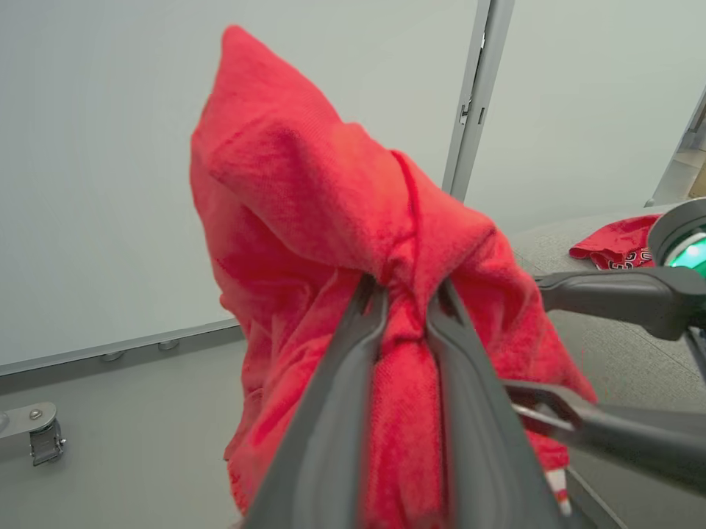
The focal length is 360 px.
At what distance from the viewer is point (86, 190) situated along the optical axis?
1.701 ft

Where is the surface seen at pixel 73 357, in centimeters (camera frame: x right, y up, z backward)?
(-46.1, -15.4, -63.7)

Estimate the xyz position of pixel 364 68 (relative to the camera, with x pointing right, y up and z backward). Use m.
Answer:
(0.020, 0.322, -0.577)

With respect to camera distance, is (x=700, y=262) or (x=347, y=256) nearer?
(x=347, y=256)

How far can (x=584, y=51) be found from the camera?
2.440ft

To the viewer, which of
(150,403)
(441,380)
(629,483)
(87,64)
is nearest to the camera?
(441,380)

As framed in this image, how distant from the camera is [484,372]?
0.066 m

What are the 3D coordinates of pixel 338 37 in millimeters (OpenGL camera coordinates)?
(-21, 345, -536)

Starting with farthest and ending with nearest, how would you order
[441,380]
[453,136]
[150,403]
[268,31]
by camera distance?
[453,136] → [150,403] → [268,31] → [441,380]

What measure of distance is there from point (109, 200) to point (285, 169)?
56.5cm

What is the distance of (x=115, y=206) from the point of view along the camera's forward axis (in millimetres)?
543

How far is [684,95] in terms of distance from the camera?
98.8 centimetres

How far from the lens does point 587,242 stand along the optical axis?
0.483 m

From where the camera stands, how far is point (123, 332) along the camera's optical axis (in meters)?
0.652

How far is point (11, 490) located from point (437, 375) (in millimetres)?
720

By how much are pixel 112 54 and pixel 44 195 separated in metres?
0.206

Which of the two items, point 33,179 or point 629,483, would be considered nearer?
point 629,483

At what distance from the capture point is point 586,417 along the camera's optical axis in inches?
3.48

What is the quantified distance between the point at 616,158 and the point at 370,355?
1.281 m

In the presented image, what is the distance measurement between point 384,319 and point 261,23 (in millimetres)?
545

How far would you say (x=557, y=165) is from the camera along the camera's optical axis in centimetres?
90.7

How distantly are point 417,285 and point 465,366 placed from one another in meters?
0.021

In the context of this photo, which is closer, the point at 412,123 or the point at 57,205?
the point at 57,205
